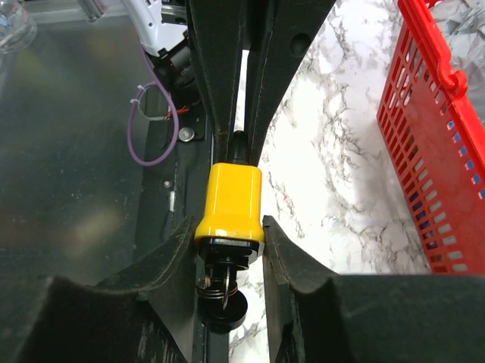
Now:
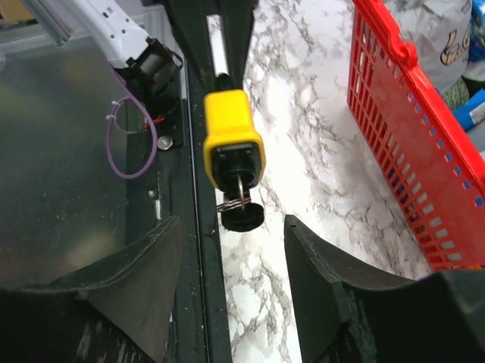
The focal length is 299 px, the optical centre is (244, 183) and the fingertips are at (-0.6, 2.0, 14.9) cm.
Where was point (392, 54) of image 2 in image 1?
[439, 80]
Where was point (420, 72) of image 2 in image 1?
[467, 103]
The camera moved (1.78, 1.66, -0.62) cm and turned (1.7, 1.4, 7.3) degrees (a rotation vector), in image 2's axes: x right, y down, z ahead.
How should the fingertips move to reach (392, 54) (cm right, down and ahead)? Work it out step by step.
Match in image 1: (439, 80)
Lens distortion: small
Corrected for the turn = (439, 80) rotated by (-1.7, -1.4, -7.3) degrees = (413, 68)
Shift in x = 413 - 392 = 21 px
Pixels from centre = 413 - 244 = 169 px
Depth = (focal length × move right - pixels from centre × move ahead) / shift = (299 × 1.78 - 169 × (-0.62)) / 21 = (532.22 - (-104.78)) / 21 = 637 / 21 = 30.3 cm
Right of the camera ≈ 15.2 cm
Down from the camera ≈ -13.2 cm
From the fingertips = (right, down, depth) - fingertips = (15.2, -13.2, 30.3) - (-0.6, 2.0, 14.9) = (15.8, -15.2, 15.4) cm
If I closed now, would that point be between the fingertips? no
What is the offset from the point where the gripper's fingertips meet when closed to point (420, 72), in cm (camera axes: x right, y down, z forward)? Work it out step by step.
Match in image 1: (467, 103)
Lens distortion: small
Corrected for the turn = (467, 103) rotated by (-1.7, -1.4, -7.3) degrees = (443, 87)
Shift in x = 443 - 420 = 23 px
Pixels from centre = 443 - 244 = 199 px
Depth = (focal length × move right - pixels from centre × move ahead) / shift = (299 × 1.78 - 199 × (-0.62)) / 23 = (532.22 - (-123.38)) / 23 = 655.6 / 23 = 28.5 cm
Right of the camera ≈ 17.0 cm
Down from the camera ≈ -10.8 cm
From the fingertips = (right, down, depth) - fingertips = (17.0, -10.8, 28.5) - (-0.6, 2.0, 14.9) = (17.6, -12.8, 13.6) cm
If I closed now, would that point be between the fingertips? no
